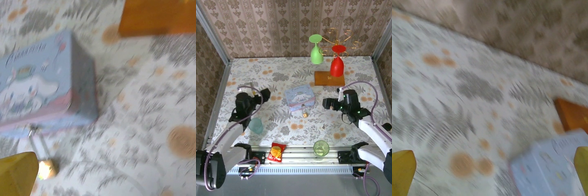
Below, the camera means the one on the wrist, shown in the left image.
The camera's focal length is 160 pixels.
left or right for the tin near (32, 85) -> left
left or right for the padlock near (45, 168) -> left
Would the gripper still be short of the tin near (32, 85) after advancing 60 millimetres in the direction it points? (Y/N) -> Y.
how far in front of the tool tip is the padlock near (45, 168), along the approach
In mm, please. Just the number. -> 98
